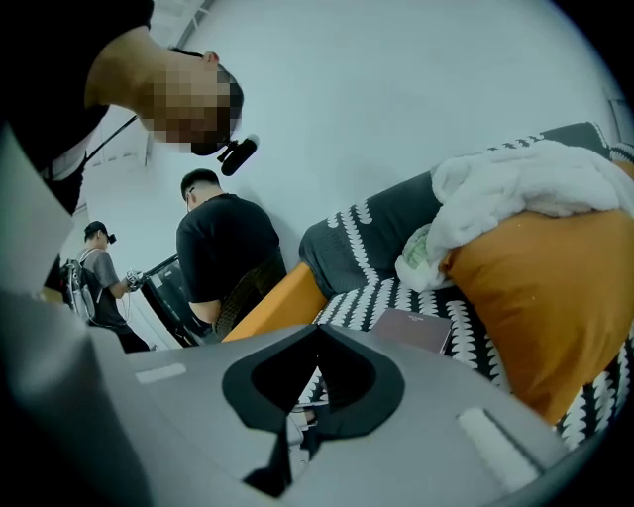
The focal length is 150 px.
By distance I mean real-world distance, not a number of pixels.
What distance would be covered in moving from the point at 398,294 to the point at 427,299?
9.6 cm

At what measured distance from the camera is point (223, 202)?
18.81 inches

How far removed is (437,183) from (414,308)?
33.1cm

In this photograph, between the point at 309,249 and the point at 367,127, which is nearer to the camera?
the point at 367,127

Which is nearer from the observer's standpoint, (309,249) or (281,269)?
(309,249)

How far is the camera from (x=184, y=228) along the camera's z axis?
368 mm

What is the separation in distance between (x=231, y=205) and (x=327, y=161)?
0.400 meters

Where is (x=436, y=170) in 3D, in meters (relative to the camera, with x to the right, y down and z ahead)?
(0.316, -0.218, 0.304)

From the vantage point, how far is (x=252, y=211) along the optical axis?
23.50 inches

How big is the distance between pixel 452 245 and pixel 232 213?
2.142ft

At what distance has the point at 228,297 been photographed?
46.3 centimetres

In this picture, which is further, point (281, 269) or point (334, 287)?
point (281, 269)

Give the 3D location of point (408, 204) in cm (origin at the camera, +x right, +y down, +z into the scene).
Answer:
(27.8, -14.7, 40.2)

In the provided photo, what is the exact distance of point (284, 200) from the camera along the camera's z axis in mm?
675

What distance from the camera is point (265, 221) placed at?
65.2 centimetres

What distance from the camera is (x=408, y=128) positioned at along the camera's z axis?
1.149 ft

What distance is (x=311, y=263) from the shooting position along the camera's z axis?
625 mm

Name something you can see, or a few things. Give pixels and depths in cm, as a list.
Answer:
- black shirt (223,248): 43.1 cm
